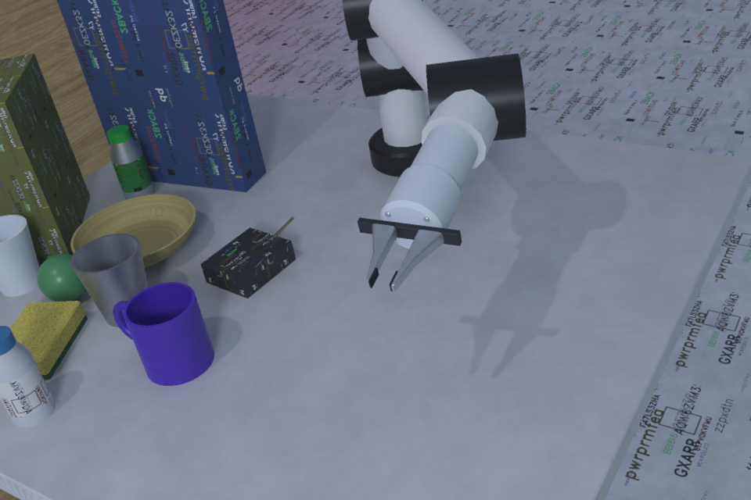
Operator: If I'm looking through this camera, how far away is the box seen at 248,262, in cm? Roughly is fine.
Robot: 96 cm
Operator: Could you estimate how far the sponge seen at 49,331 is from the camera, in cm? Roughly is fine.
Robot: 91 cm
Operator: Out of pixel 389,439 and the cup seen at 114,278, which one is the farther away?
Robot: the cup seen at 114,278
Operator: the depth at pixel 235,158, in cm? Roughly is fine.
Robot: 113 cm
Operator: Where along the depth axis is pixel 77,366, counting from the camera, in cm? Roughly is fine.
Robot: 90 cm
